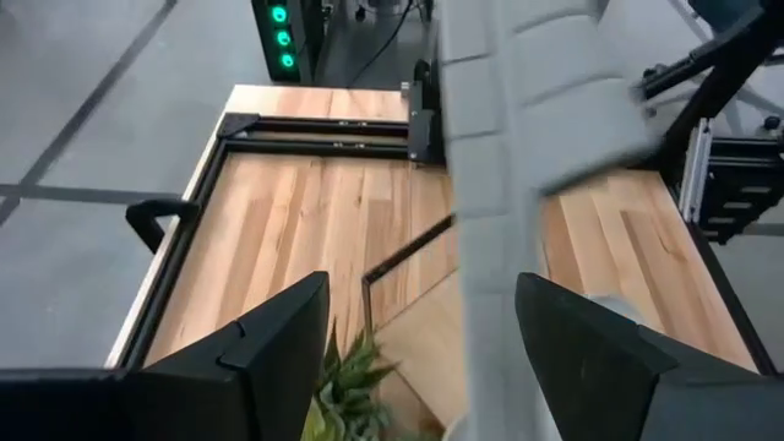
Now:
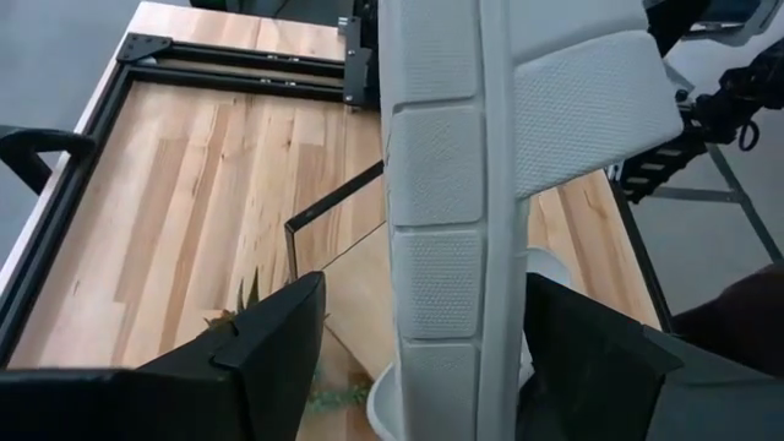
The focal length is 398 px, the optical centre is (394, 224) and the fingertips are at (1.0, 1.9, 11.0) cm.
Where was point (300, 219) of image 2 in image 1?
[376, 272]
